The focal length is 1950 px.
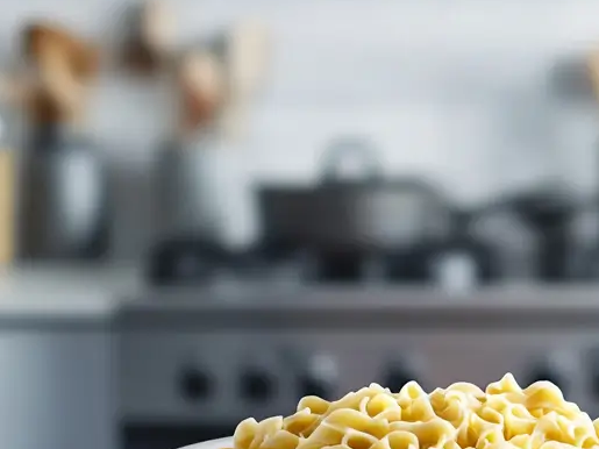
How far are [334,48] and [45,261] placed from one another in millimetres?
665

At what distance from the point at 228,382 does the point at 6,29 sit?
1.09 metres

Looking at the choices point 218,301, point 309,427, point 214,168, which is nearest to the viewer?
point 309,427

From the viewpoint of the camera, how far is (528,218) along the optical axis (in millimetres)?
3367

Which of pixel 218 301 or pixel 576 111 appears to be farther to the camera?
pixel 576 111

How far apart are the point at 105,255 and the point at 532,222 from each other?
83 cm

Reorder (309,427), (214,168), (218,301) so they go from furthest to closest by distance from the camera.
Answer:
(214,168) → (218,301) → (309,427)

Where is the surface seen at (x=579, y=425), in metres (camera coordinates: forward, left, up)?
(1.13, -0.16, -0.12)

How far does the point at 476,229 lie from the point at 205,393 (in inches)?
23.5

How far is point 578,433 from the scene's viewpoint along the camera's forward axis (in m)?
1.13

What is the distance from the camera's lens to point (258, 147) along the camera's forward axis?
3.71m

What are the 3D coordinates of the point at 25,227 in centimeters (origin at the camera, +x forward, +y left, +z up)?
(363, 50, -1)

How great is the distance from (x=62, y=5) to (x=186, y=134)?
1.12 feet

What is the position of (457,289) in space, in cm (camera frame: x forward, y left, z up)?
(305, -25, -10)

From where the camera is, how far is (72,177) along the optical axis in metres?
3.58

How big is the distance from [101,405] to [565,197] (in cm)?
98

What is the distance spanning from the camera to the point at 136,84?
371 cm

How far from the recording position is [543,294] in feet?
9.73

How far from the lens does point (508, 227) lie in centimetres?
321

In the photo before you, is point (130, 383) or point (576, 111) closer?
point (130, 383)

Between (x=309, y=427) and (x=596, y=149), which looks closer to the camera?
(x=309, y=427)

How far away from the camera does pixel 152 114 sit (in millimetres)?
3709

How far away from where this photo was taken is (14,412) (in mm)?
3012
